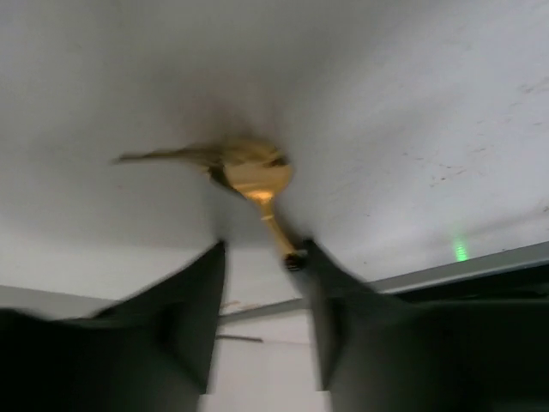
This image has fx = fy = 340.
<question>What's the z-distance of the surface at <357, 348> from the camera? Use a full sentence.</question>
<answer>The range from the camera to the surface at <357, 348> is 47 mm.</answer>
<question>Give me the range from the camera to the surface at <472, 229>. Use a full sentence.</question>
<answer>The depth of the surface at <472, 229> is 130 mm.</answer>
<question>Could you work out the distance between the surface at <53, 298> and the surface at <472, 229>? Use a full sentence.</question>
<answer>Measured point to point, the surface at <53, 298> and the surface at <472, 229> are 257 mm apart.</answer>
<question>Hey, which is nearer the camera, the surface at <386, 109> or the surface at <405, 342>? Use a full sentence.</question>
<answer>Of the surface at <386, 109> and the surface at <405, 342>, nearest the camera position is the surface at <405, 342>.</answer>
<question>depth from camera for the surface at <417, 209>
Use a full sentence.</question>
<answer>The camera sees the surface at <417, 209> at a depth of 113 mm.</answer>
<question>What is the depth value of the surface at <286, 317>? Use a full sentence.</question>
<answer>The surface at <286, 317> has a depth from the camera of 286 mm.</answer>
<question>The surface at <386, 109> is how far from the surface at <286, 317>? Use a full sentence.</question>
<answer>The segment joining the surface at <286, 317> and the surface at <386, 109> has a length of 244 mm.</answer>
